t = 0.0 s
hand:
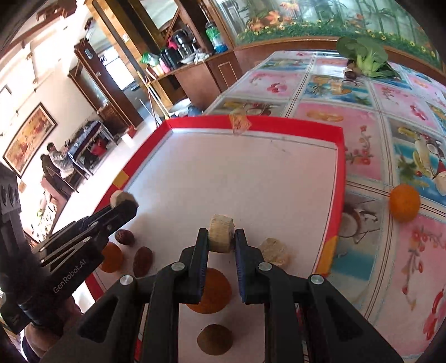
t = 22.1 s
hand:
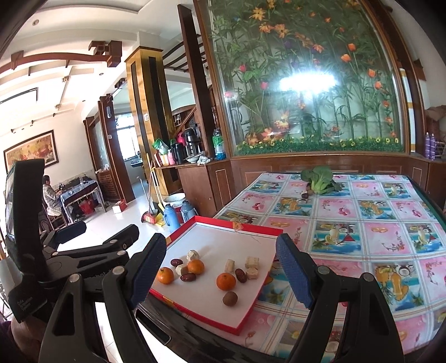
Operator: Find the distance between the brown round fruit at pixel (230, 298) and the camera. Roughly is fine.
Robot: It's about 9 in away.
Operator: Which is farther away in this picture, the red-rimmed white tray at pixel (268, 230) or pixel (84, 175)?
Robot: Pixel (84, 175) sits farther back.
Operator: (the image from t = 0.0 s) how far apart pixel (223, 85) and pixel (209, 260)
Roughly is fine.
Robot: Just about 56 in.
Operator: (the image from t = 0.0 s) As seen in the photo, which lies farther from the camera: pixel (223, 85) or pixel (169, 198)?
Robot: Pixel (223, 85) is farther.
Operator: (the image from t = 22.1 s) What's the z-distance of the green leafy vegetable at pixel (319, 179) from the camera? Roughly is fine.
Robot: The green leafy vegetable at pixel (319, 179) sits about 21 in away.
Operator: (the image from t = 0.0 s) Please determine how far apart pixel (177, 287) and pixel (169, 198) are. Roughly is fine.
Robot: 5 in
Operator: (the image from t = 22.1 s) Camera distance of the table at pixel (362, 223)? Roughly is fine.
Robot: It's about 13 in away.
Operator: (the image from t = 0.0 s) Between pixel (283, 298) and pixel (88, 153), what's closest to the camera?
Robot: Pixel (283, 298) is nearer the lens.
